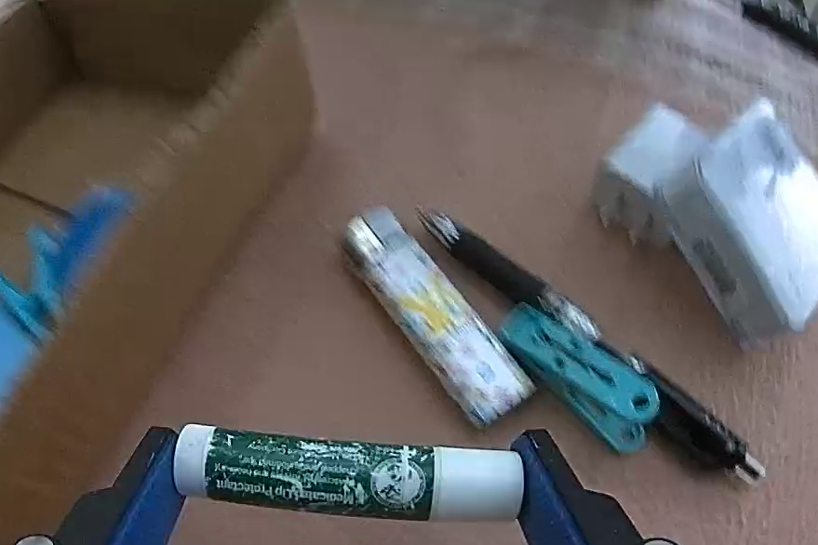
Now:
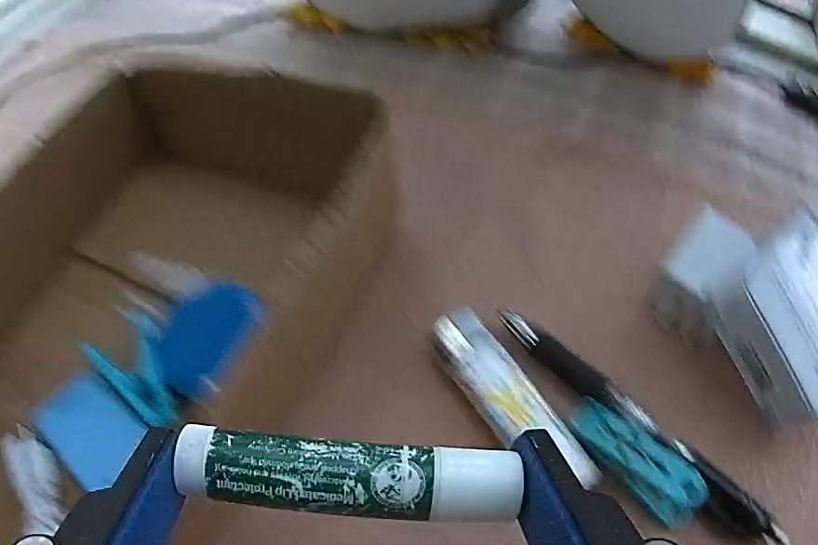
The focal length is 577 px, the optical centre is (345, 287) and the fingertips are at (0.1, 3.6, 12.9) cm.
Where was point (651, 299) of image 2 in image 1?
[595, 198]
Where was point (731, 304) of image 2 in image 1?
[687, 204]
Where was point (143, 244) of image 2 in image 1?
[53, 166]
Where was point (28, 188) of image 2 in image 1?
out of view
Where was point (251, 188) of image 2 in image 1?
[162, 101]
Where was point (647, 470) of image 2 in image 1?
[589, 382]
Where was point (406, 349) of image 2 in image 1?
[317, 256]
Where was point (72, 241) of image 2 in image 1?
out of view
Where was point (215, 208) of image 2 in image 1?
[124, 124]
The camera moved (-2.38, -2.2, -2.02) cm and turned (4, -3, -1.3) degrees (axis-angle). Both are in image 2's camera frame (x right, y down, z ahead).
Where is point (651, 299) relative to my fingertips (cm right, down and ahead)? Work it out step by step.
Same point in image 1: (595, 198)
Lens distortion: too large to triangulate
Depth by eye: about 22.0 cm
Right of the camera: about 13.0 cm
Down from the camera: about 0.5 cm
From the fingertips = (right, down, depth) - fingertips = (13.0, 0.5, 22.0) - (0.1, 3.6, 12.9) = (12.9, -3.1, 9.1) cm
Between the fingers? no
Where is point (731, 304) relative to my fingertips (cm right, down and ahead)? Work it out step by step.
Same point in image 1: (687, 204)
Lens distortion: too large to triangulate
Depth by eye: about 17.3 cm
Right of the camera: about 13.9 cm
Down from the camera: about 0.6 cm
From the fingertips = (right, down, depth) - fingertips = (13.9, 0.6, 17.3) - (0.1, 3.6, 12.9) = (13.8, -3.0, 4.4) cm
Between the fingers? no
